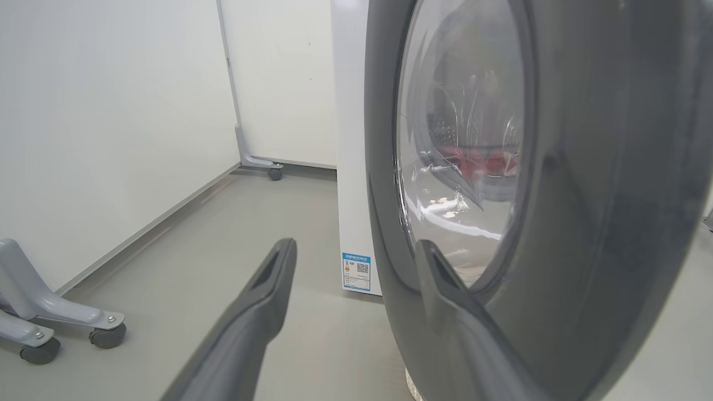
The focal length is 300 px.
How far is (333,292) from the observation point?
2.350 feet

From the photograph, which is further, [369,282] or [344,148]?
[369,282]

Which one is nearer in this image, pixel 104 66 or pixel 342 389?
pixel 342 389

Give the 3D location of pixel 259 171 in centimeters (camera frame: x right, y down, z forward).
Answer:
(-41.7, -11.9, 128.4)

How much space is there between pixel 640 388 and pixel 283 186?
1.16 meters

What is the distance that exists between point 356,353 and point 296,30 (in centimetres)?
94.2

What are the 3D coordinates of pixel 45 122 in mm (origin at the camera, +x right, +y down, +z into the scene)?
(-623, -157, 569)

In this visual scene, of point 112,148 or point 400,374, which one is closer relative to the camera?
point 400,374

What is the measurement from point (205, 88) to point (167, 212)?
0.43 metres

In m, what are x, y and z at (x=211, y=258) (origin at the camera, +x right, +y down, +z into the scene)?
(-0.407, 0.165, 0.836)

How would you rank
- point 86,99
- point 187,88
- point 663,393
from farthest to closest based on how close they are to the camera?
point 187,88 > point 86,99 > point 663,393

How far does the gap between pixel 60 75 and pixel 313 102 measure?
2.172 ft

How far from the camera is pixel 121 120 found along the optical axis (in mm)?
727

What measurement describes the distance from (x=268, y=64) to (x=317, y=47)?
0.20 meters

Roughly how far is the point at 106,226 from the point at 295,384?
2.015ft

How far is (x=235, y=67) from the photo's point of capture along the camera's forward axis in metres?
1.06

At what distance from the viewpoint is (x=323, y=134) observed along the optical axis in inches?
43.61

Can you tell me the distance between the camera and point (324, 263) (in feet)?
2.66

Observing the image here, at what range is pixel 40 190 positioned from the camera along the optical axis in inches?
22.69

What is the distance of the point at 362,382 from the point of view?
0.53m

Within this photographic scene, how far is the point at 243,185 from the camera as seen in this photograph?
4.014 feet

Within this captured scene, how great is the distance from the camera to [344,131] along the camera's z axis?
0.50 meters

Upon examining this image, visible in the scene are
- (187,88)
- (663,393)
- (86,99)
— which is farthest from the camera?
(187,88)
